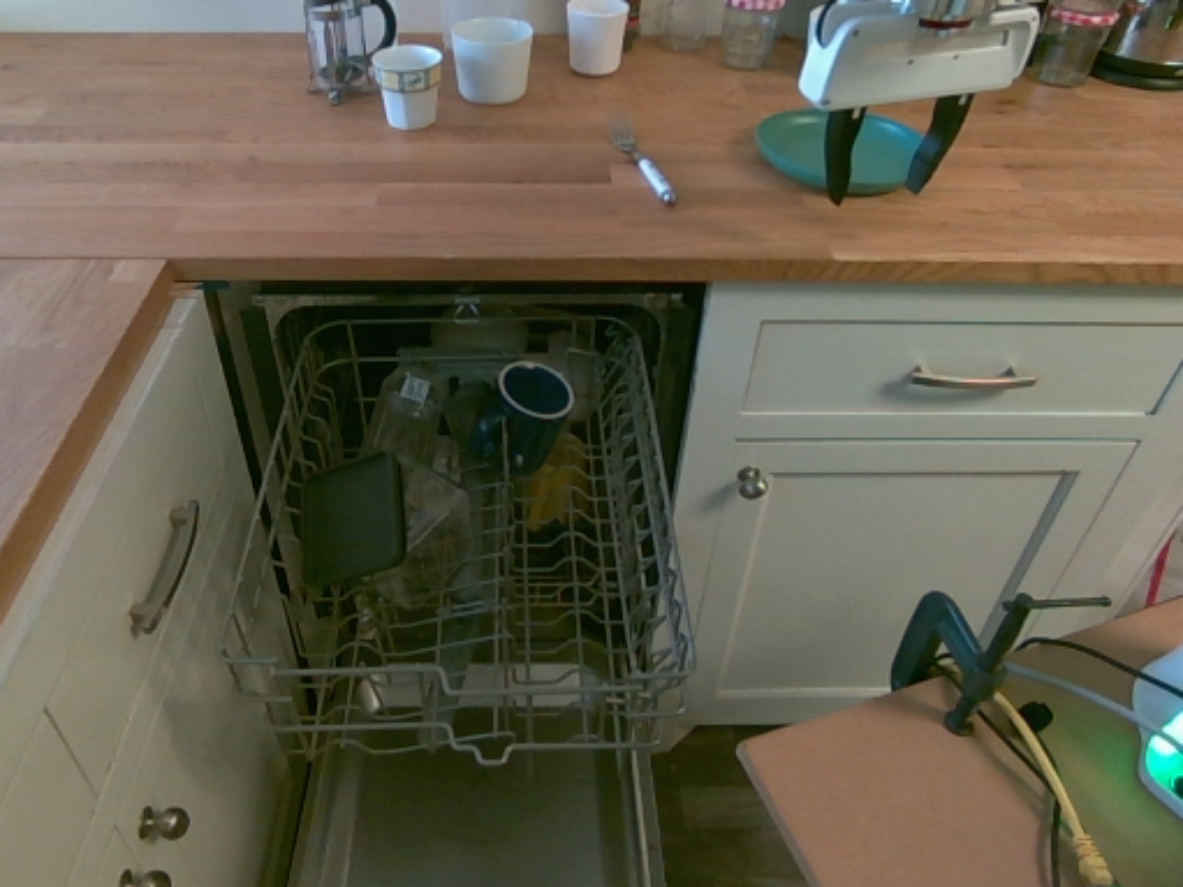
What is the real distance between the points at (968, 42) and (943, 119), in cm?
6.9
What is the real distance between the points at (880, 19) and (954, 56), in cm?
8.9
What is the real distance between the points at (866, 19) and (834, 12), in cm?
2.5
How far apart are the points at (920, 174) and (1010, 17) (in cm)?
15.0
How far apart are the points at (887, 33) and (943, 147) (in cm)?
14.8
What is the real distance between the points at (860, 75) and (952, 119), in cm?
12.5
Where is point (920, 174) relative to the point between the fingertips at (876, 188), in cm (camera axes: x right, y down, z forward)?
3.9, -1.2, -0.2
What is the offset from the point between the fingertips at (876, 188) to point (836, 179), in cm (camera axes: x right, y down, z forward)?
-4.7, -0.3, -3.1
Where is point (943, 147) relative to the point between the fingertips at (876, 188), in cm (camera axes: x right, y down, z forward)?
5.0, -3.3, -2.3
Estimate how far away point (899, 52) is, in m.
0.73
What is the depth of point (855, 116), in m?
0.76
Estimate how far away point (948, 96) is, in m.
0.78
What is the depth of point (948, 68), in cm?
74.8
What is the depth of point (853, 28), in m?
0.70
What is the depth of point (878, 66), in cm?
72.7
